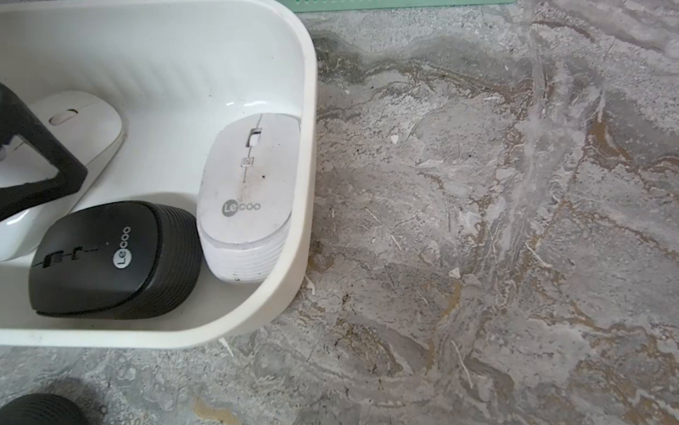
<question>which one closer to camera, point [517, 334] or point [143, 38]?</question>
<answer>Point [517, 334] sits closer.</answer>
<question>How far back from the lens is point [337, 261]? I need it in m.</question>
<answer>Somewhere near 0.211 m.</answer>
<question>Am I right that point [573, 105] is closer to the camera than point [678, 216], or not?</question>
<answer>No</answer>
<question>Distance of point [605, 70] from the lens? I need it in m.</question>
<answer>0.234 m from the camera.</answer>
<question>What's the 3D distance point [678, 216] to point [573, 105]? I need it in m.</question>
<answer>Best guess: 0.083 m.</answer>
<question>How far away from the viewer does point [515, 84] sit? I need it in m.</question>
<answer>Its depth is about 0.239 m.</answer>
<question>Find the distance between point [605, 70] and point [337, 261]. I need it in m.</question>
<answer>Roughly 0.205 m in a straight line.</answer>
